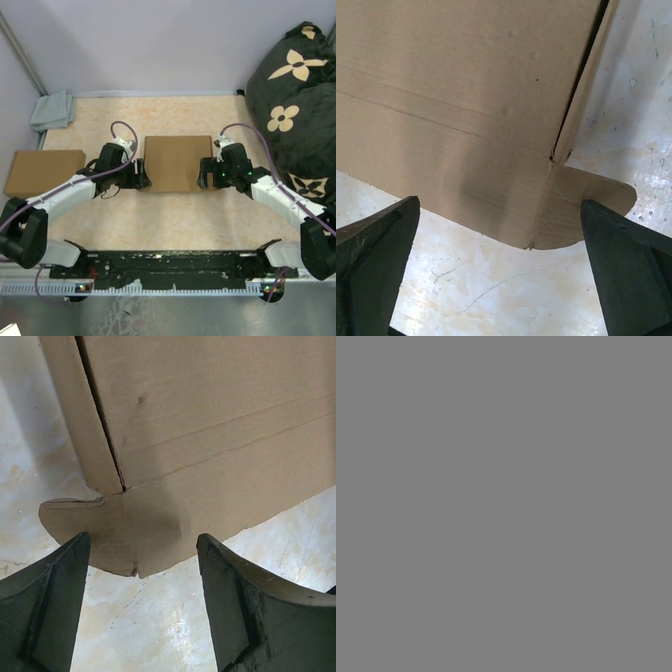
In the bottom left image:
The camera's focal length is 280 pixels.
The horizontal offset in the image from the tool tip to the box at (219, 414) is 3.9cm to the right.
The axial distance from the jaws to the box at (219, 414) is 5.2cm.
